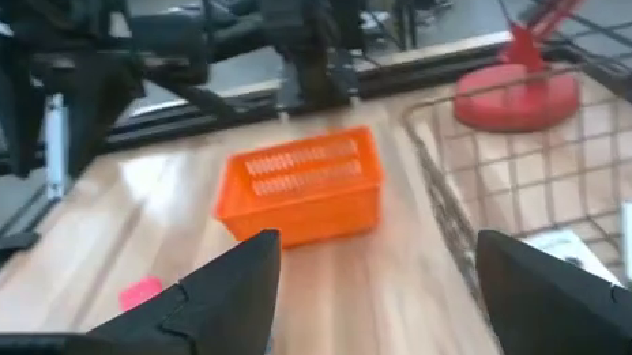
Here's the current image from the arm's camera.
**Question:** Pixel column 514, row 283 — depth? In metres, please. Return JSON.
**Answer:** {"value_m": 0.086}

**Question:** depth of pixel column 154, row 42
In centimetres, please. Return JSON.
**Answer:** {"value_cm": 28.8}

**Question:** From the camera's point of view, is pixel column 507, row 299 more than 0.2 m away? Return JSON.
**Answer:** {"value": false}

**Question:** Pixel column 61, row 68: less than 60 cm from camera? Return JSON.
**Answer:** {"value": true}

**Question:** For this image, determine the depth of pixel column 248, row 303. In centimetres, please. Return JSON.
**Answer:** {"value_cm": 8.2}

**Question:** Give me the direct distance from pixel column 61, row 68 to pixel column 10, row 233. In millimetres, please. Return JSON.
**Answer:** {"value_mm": 382}

